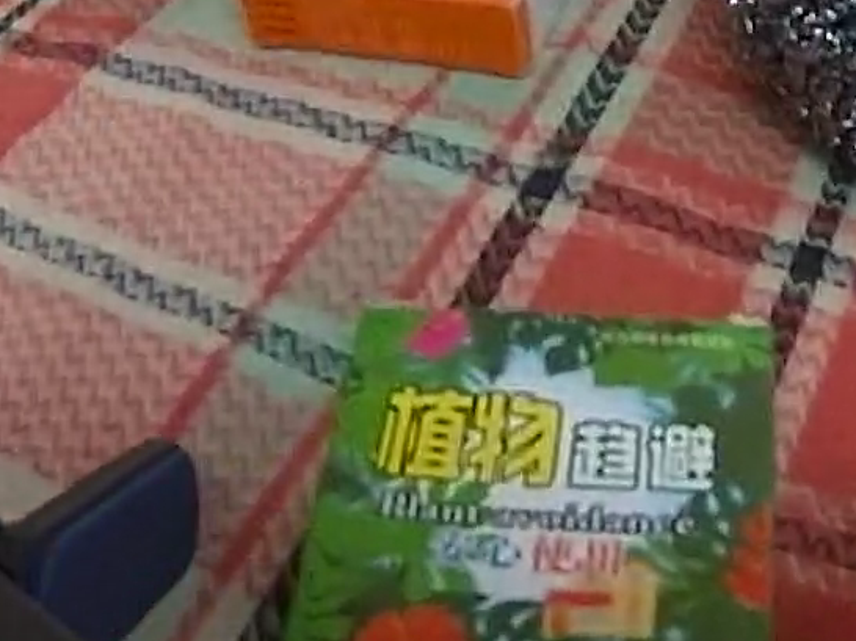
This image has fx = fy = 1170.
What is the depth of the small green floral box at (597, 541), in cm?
14.8
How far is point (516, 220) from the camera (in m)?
0.21
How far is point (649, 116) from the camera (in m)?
0.22
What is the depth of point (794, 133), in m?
0.22
